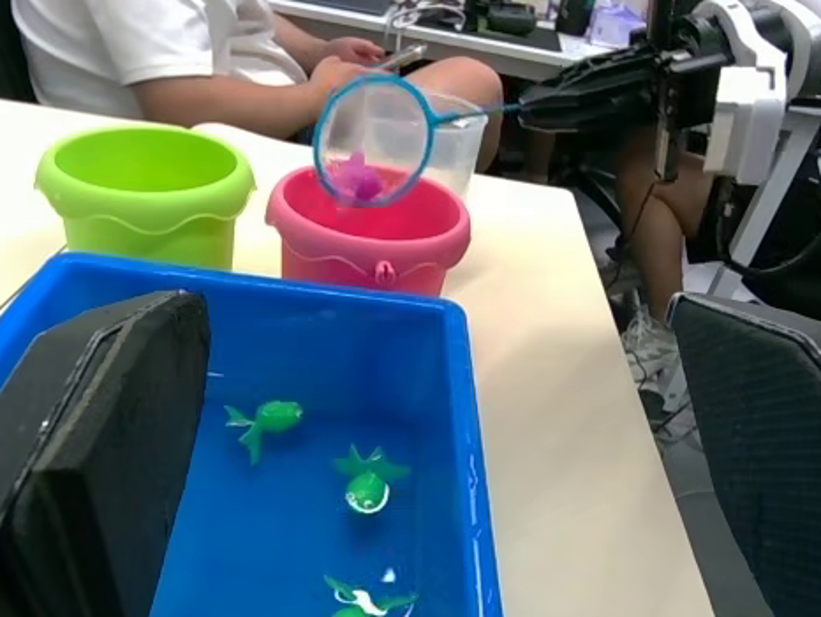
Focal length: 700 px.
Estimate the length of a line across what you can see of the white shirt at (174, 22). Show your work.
Real size ~ 33.3 cm
Edges: (16, 22), (272, 22)
Size in the image = 272 - 16 = 256 px
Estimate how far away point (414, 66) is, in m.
1.18
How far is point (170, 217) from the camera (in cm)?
35.3
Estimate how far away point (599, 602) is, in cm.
29.3
